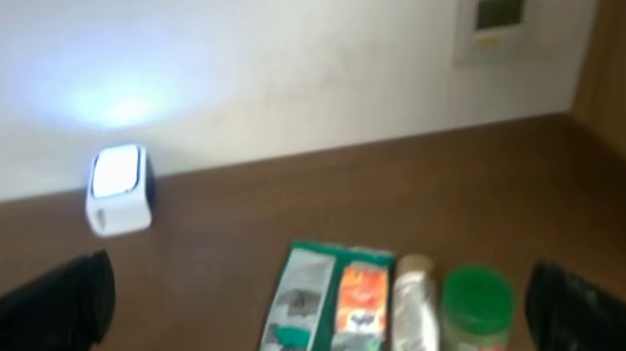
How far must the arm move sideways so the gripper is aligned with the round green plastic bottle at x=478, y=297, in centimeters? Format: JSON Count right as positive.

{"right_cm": 15.9}

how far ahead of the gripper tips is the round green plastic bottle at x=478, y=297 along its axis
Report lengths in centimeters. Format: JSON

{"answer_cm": 22.5}

